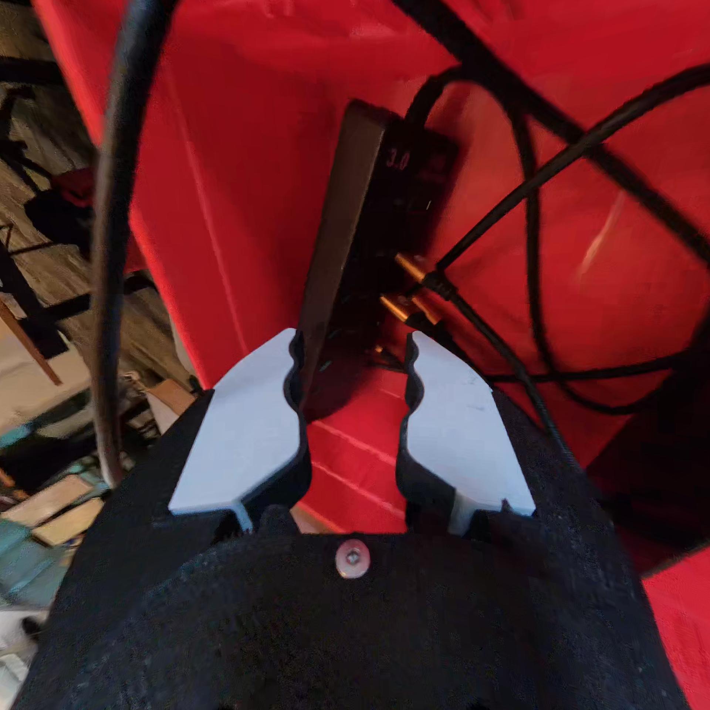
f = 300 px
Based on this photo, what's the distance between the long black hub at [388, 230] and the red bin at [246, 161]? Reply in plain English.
The distance of the long black hub at [388, 230] from the red bin at [246, 161] is about 2.5 inches.
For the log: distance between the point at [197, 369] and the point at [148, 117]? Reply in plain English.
The real-world distance between the point at [197, 369] and the point at [148, 117] is approximately 3.8 inches.
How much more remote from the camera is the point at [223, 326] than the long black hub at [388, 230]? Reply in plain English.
From the camera, the point at [223, 326] is more distant than the long black hub at [388, 230] by 0.8 inches.
